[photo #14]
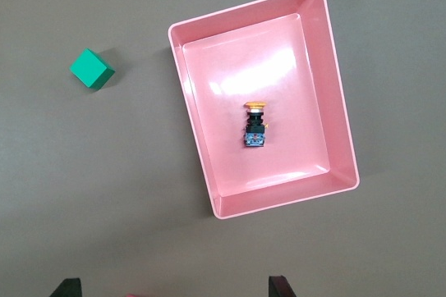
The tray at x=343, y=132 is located 0.449 meters from the end effector's fingertips.
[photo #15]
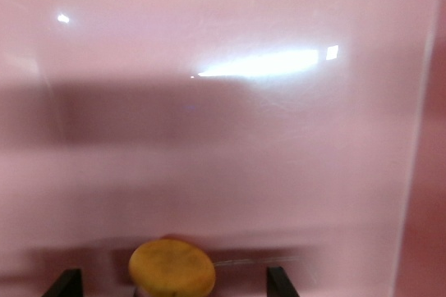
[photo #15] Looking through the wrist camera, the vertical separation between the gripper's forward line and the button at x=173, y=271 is 0.012 meters up.
